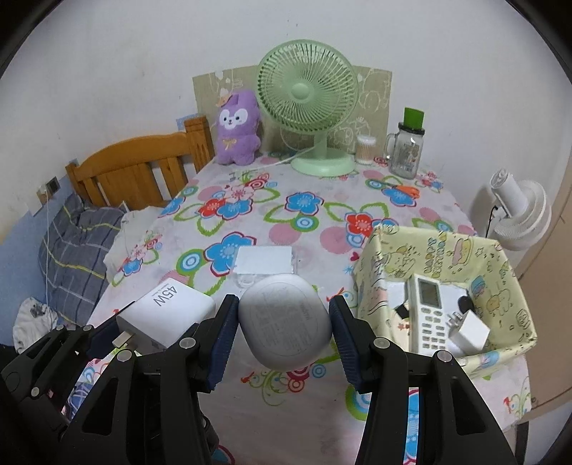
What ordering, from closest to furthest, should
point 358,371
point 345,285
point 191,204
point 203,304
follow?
point 358,371, point 203,304, point 345,285, point 191,204

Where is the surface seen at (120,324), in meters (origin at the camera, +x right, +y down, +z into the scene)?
(-0.101, 0.049, 0.101)

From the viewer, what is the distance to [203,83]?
52.0cm

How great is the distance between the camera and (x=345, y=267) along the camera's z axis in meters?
0.313

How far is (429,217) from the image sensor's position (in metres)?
0.387

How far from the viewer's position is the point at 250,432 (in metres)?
0.161

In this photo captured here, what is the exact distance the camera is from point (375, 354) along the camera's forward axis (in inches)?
2.81

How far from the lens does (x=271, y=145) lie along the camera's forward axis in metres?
0.653

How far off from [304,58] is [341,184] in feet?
0.966

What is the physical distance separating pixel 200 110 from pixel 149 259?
1.724ft

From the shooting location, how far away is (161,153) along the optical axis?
665 millimetres

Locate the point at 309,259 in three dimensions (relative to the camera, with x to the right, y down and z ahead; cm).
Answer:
(3.6, 2.1, 32.7)

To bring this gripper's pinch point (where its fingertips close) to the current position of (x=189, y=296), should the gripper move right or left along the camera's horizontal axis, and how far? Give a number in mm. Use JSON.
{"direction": "left", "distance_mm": 66}

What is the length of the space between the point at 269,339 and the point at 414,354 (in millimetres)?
67

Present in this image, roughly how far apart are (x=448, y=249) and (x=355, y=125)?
0.508m

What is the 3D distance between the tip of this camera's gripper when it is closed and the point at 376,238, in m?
0.127

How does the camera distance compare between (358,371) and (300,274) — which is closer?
(358,371)

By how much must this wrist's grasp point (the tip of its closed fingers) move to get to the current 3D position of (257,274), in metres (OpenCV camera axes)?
(-0.035, 0.001, 0.149)

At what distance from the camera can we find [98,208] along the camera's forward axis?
777mm

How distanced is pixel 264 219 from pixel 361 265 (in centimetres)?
21.1

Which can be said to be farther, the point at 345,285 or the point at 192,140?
the point at 192,140

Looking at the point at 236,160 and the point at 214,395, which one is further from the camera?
the point at 236,160

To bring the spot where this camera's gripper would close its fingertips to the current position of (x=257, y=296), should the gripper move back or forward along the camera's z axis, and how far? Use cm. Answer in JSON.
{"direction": "back", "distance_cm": 1.8}

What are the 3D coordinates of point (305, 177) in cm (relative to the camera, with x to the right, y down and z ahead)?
(5.1, -16.3, 51.6)

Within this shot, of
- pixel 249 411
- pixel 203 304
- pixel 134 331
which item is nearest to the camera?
pixel 134 331

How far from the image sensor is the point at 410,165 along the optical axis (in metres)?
0.473

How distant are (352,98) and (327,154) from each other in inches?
8.48
